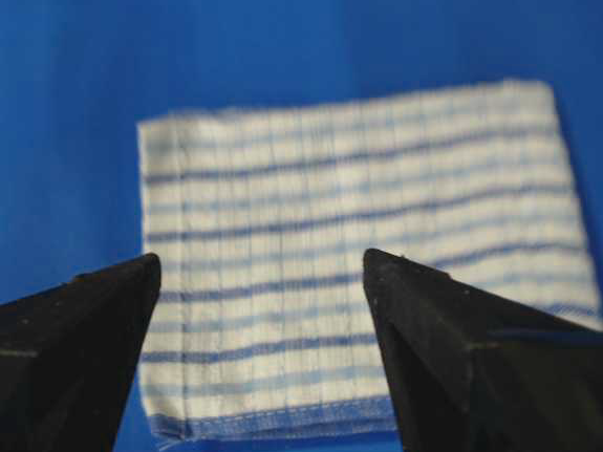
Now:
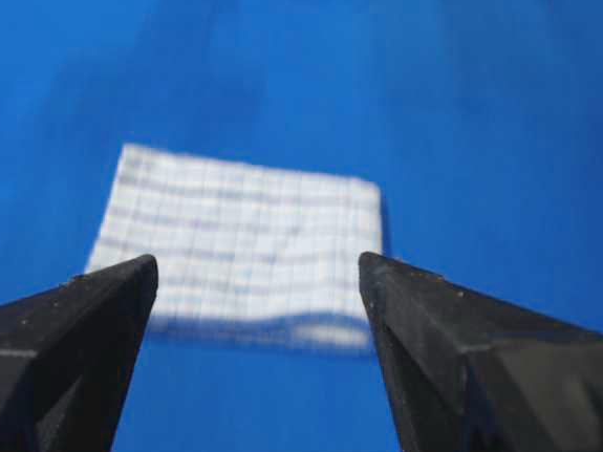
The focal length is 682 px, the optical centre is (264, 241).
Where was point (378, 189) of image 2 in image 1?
[547, 92]
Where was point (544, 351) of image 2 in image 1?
on the gripper
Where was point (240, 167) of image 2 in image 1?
[322, 109]
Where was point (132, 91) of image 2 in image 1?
[132, 5]
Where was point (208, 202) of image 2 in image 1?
[287, 185]
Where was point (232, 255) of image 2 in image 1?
[345, 272]
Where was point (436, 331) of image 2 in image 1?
on the gripper
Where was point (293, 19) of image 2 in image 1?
out of view
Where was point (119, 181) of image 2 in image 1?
[147, 182]
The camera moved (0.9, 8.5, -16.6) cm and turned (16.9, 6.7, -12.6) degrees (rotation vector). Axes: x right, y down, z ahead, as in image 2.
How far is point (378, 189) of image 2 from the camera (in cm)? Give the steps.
Same point in image 1: (547, 92)
Lens distortion: small
Without the rotation = (547, 92) rotated by (-16.9, -6.7, 12.6) degrees = (458, 350)
Parallax in y = 350 - 189 = 161 px
Pixels from centre = 350 - 241 = 109 px
Depth = (focal length * move down - pixels from centre * move ahead) / parallax = (682 * 8.5 - 109 * (-16.6)) / 161 = (5797 - (-1809.4)) / 161 = 7606.4 / 161 = 47.2 cm
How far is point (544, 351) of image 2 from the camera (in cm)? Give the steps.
Same point in image 1: it moves with the camera, so can't triangulate
Estimated depth ≈ 8.4 cm
